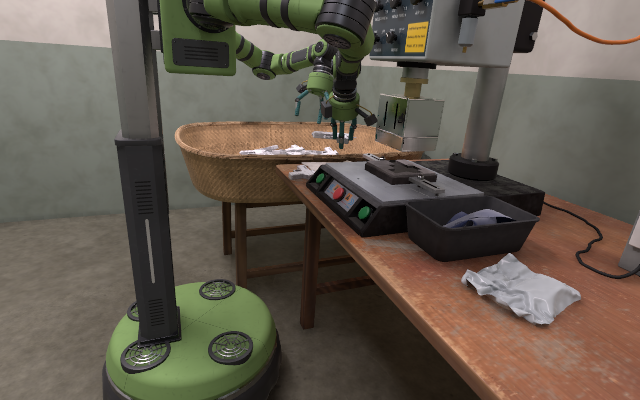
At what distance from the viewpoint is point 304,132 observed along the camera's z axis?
2.239 meters

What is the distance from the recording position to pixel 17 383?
4.078 ft

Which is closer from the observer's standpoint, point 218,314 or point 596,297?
point 596,297

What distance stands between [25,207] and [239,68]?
5.490 feet

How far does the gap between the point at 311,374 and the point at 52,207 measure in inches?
84.05

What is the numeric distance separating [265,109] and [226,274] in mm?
1328

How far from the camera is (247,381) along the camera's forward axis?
1.112 m

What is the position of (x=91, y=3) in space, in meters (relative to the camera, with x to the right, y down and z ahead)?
(-1.340, -1.153, 2.140)

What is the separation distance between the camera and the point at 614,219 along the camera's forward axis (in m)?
1.055

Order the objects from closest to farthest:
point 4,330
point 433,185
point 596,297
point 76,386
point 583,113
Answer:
1. point 596,297
2. point 433,185
3. point 583,113
4. point 76,386
5. point 4,330

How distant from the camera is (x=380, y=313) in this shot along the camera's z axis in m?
1.728

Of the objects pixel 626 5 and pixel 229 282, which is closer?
pixel 626 5

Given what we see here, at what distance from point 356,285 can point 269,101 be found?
65.03 inches

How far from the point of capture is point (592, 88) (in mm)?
1140

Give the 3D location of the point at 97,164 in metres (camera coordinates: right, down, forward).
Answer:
(-1.488, -0.237, 2.439)

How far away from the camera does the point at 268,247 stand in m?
2.270

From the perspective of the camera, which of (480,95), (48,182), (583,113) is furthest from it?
(48,182)

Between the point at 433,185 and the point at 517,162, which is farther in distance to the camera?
the point at 517,162

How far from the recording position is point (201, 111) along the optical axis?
2.567m

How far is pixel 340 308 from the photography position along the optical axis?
5.723ft

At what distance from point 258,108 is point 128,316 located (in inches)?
72.09

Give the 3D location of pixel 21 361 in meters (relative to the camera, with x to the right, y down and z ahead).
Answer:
(-1.089, 0.589, 1.331)

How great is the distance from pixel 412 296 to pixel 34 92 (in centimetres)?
256.1
